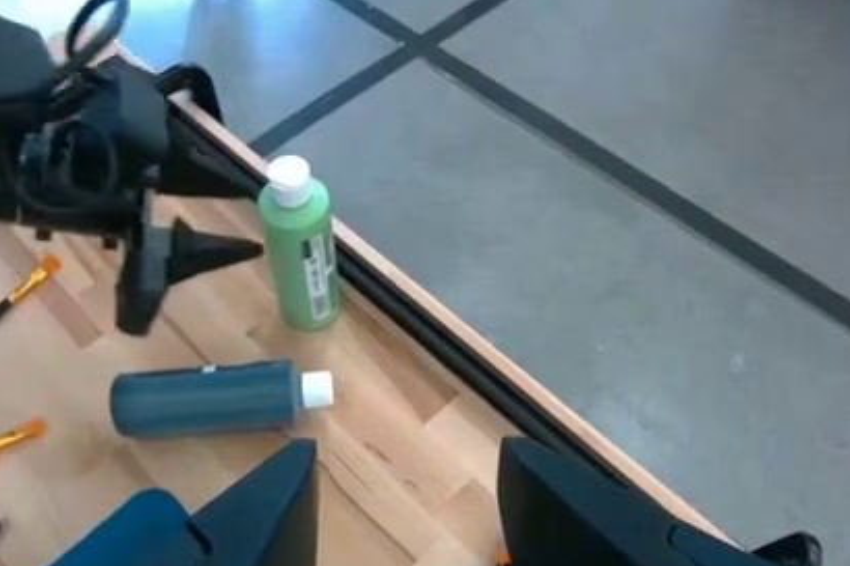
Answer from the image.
Based on the photo, the length of the grey-blue bottle at <212, 397> is estimated at 162 mm.
For the green bottle at <295, 197>, the width is 47 mm.
The z-distance from the camera to the green bottle at <295, 197> is 450 mm.
To grasp the grey-blue bottle at <212, 397>, the gripper must open about 49 mm.
The grey-blue bottle at <212, 397> is at a depth of 492 mm.
